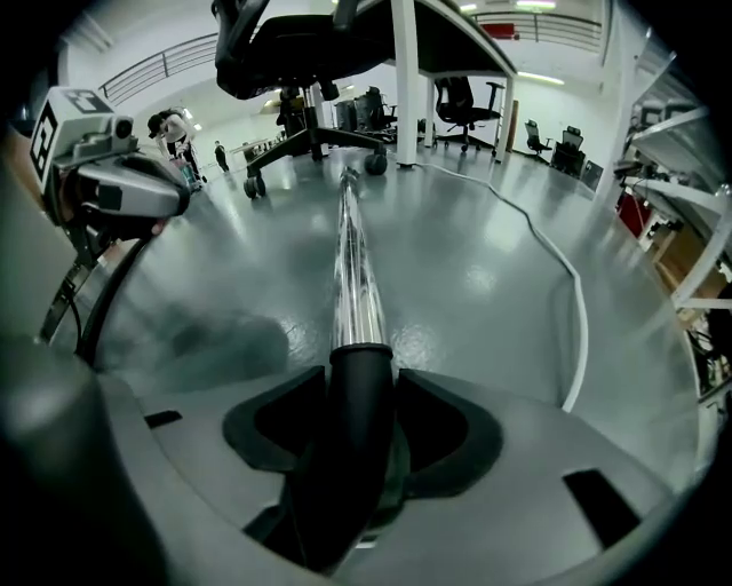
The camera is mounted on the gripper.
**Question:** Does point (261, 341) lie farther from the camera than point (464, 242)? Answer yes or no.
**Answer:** No.

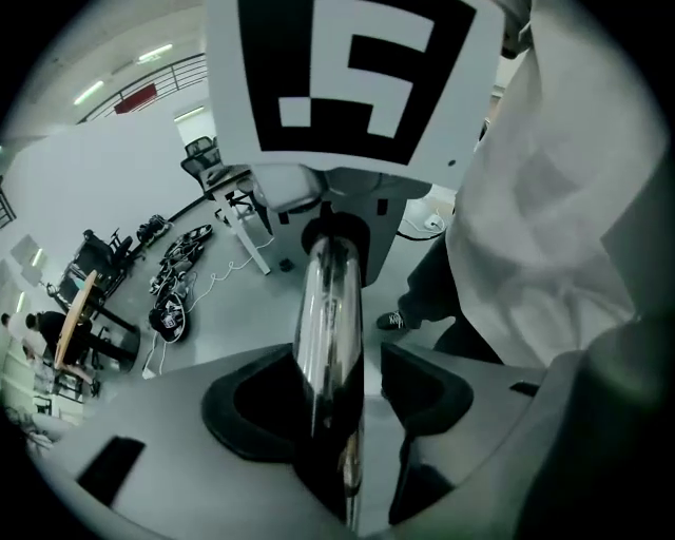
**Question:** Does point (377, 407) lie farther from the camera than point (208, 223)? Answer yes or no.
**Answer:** No.

